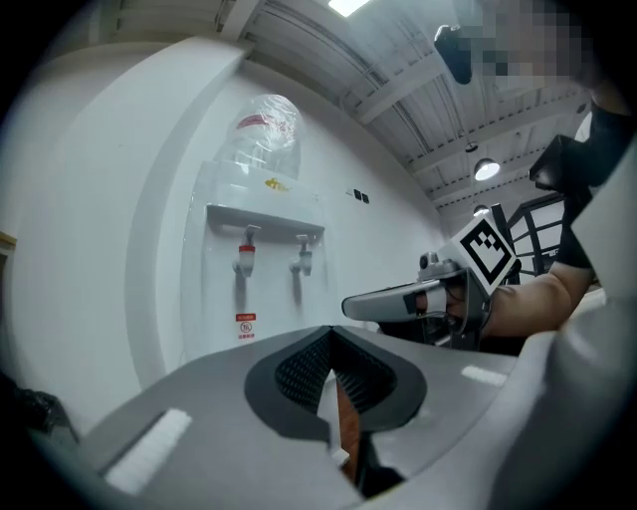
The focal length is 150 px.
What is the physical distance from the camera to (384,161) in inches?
83.80

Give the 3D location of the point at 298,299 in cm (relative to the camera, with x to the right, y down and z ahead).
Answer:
(-5.0, 10.0, 30.9)

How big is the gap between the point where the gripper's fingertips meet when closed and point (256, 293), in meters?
0.196

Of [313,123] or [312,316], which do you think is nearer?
[312,316]

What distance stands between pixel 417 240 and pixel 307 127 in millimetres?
2305

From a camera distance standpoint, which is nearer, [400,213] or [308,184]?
[308,184]

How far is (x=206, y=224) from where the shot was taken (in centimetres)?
20.4

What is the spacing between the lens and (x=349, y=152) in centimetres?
148.6

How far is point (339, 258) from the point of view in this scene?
103.5cm

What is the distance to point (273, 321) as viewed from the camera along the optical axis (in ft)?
0.868

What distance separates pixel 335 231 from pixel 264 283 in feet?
2.775

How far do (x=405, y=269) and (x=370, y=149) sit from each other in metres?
1.760

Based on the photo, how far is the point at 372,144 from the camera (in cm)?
200.4

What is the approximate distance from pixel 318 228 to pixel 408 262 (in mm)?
1897

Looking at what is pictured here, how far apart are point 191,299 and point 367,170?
6.410 feet

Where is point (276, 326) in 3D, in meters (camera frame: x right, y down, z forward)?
(-0.087, 0.142, 0.265)

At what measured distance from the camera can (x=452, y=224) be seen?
4.439 metres

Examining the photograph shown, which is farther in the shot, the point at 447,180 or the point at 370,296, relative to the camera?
the point at 447,180

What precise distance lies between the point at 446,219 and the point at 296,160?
639.8cm

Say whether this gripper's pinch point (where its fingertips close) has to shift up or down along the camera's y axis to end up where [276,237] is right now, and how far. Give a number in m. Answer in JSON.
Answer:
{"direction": "up", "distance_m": 0.085}

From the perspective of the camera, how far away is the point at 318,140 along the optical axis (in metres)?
1.183

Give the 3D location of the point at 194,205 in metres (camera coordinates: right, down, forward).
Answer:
(-0.202, -0.075, 0.191)

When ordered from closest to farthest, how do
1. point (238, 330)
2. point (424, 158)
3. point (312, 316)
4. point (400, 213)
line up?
point (238, 330)
point (312, 316)
point (400, 213)
point (424, 158)

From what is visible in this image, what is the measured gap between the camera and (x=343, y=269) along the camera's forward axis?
3.402ft

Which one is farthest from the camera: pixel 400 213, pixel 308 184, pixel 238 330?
pixel 400 213

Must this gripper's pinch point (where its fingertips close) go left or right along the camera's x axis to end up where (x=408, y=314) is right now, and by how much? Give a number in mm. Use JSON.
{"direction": "right", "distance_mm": 76}

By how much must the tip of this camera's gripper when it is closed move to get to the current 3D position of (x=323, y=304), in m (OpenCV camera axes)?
(-0.002, 0.065, 0.221)
